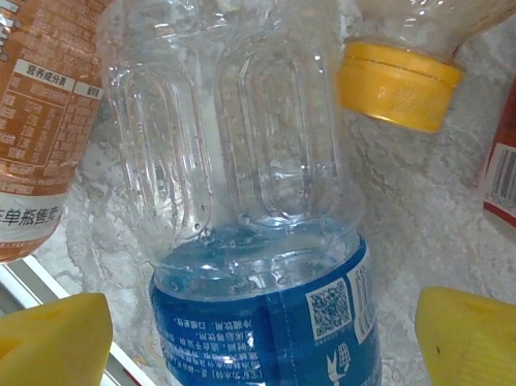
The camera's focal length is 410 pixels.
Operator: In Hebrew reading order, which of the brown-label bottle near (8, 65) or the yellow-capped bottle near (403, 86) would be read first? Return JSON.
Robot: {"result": "the yellow-capped bottle"}
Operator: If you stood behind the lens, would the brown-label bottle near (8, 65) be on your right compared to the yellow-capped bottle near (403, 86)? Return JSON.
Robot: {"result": "no"}
